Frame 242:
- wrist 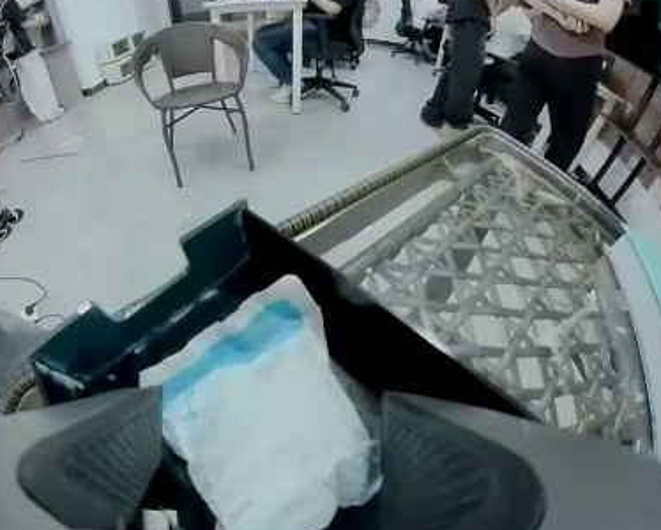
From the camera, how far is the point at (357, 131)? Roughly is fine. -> 1.7 meters.
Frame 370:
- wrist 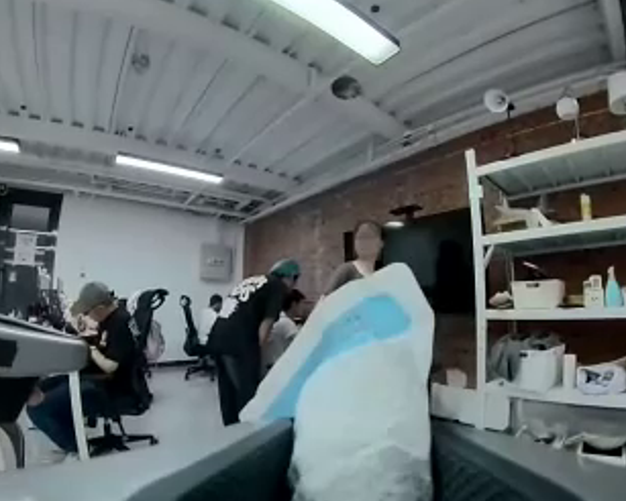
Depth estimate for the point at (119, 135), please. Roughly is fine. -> 3.2 meters.
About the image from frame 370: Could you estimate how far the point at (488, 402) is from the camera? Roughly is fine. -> 1.9 meters.
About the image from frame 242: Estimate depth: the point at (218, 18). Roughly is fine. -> 1.2 meters.
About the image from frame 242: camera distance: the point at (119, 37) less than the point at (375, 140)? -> No.
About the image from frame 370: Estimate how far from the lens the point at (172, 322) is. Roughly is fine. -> 4.9 meters.
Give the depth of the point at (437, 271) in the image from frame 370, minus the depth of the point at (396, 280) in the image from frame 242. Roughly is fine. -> 1.8 meters.
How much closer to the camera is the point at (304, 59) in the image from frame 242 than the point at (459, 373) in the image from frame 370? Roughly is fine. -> 0.4 meters.
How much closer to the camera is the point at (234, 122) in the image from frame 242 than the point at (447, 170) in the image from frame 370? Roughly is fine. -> 0.9 meters.
